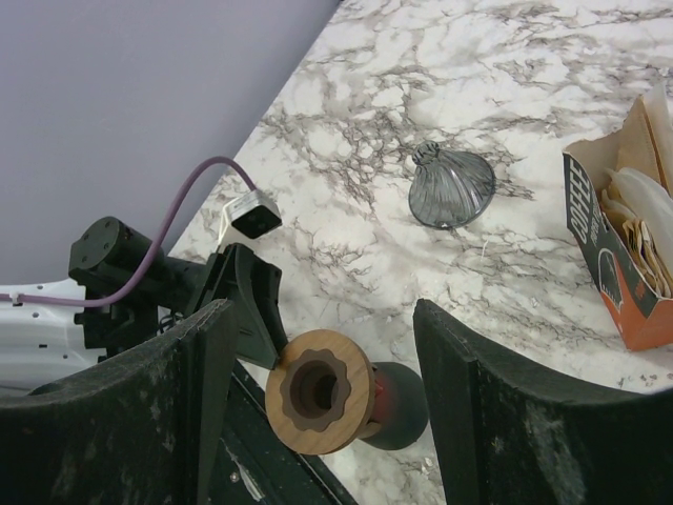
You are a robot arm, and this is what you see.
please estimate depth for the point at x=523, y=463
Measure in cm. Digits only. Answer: 6.2
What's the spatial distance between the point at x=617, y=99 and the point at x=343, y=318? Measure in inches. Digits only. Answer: 15.7
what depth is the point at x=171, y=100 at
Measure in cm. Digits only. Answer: 73.4
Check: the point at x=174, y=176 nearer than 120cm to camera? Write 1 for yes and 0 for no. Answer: 1
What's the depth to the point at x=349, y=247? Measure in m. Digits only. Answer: 0.567
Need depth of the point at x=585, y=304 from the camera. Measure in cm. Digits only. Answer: 38.8
